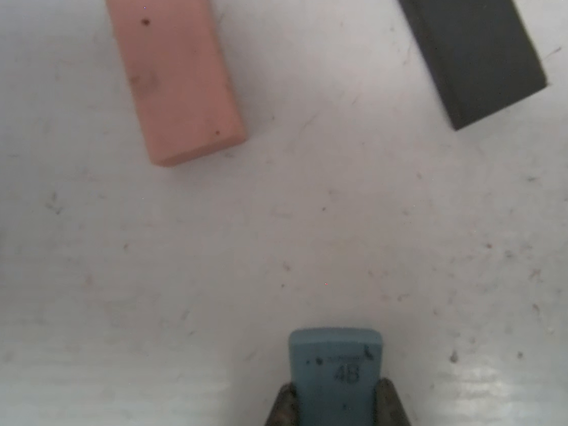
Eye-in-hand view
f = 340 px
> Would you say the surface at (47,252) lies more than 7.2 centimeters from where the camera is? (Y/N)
Y
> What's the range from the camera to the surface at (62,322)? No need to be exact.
The camera is 11 centimeters from the surface at (62,322).
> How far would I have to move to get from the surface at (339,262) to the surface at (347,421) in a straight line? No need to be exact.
I get 4 centimeters.
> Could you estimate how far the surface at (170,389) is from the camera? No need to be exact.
Depth: 10 centimeters.
